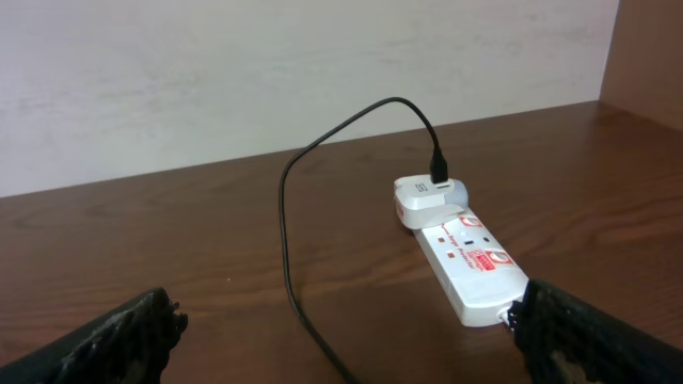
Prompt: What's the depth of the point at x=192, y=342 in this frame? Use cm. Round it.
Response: Maybe 29 cm.

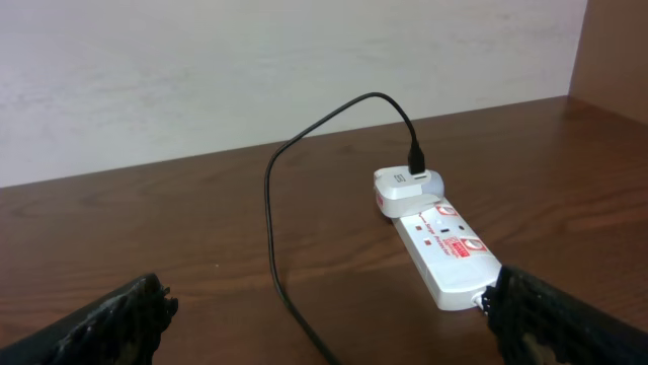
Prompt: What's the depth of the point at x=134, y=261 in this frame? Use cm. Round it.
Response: Maybe 37 cm.

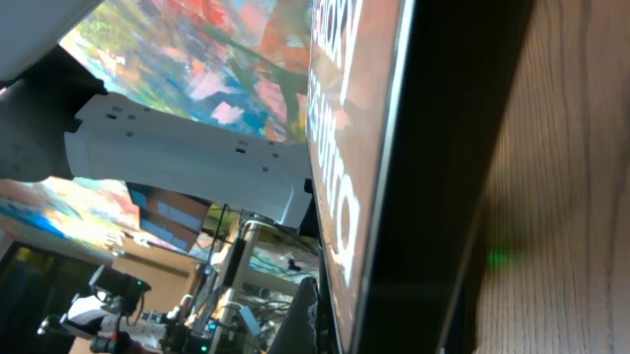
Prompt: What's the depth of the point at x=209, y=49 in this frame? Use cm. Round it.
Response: Maybe 105 cm.

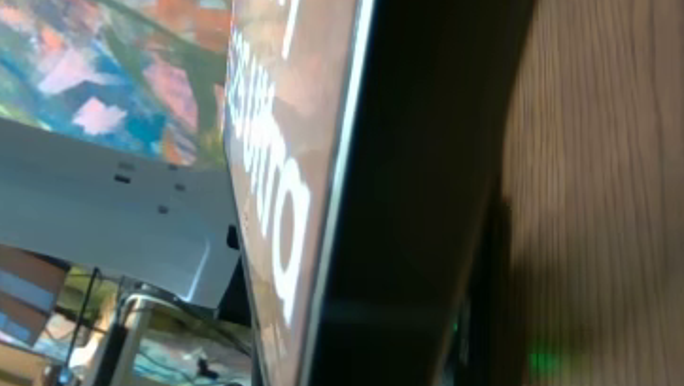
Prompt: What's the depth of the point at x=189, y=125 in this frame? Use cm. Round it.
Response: Maybe 122 cm.

